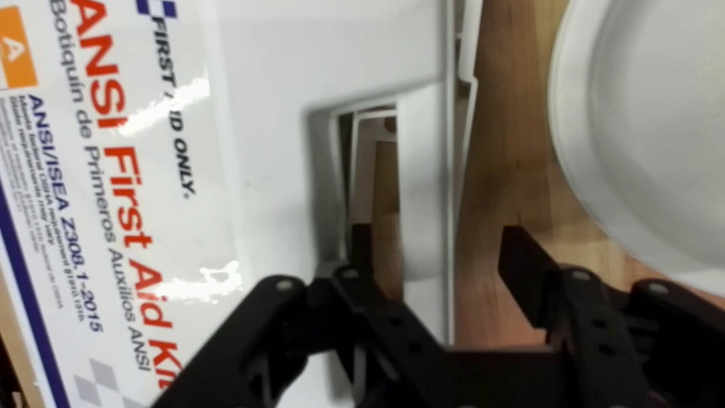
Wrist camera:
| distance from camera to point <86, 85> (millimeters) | 146 |
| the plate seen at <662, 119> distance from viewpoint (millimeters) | 149 |
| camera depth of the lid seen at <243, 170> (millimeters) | 132 |
